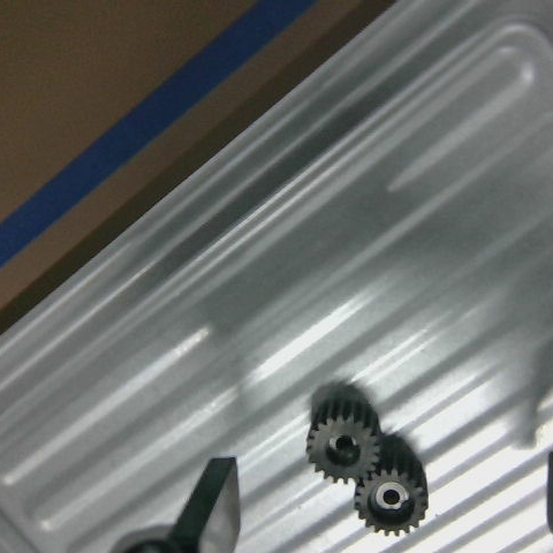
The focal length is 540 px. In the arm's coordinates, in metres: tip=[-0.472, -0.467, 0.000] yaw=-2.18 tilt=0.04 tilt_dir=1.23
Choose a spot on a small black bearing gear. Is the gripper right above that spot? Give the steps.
Small black bearing gear: at (392, 501)
Spot straight below the gripper: (389, 469)
Error right in the picture ≈ 0.002 m
Error up in the picture ≈ -0.007 m
Picture right, in the arm's axes = (cos(yaw), sin(yaw)) = (cos(-2.18), sin(-2.18)) = (-0.572, -0.820)
Picture up, in the arm's axes = (-sin(yaw), cos(yaw)) = (0.820, -0.572)
Move = error right × picture right + error up × picture up = 0.002 × (-0.572, -0.820) + (-0.007) × (0.820, -0.572) = (-0.007, 0.002) m
Target = tip + move = (-0.472, -0.467) + (-0.007, 0.002) = (-0.479, -0.465) m
Distance to move = √((-0.007)² + 0.002²) = 0.007 m
Lined up (within 0.02 m)? 0.007 < 0.02, so yes
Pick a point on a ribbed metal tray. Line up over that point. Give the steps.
Ribbed metal tray: at (461, 227)
Spot straight below the gripper: (389, 469)
Error right in the picture ≈ 0.022 m
Error up in the picture ≈ 0.071 m
Picture right, in the arm's axes = (cos(yaw), sin(yaw)) = (cos(-2.18), sin(-2.18)) = (-0.572, -0.820)
Picture up, in the arm's axes = (-sin(yaw), cos(yaw)) = (0.820, -0.572)
Move = error right × picture right + error up × picture up = 0.022 × (-0.572, -0.820) + 0.071 × (0.820, -0.572) = (0.046, -0.059) m
Target = tip + move = (-0.472, -0.467) + (0.046, -0.059) = (-0.426, -0.526) m
Distance to move = √(0.046² + (-0.059)²) = 0.075 m
Lined up already (within 0.02 m)? 0.075 ≥ 0.02, so no
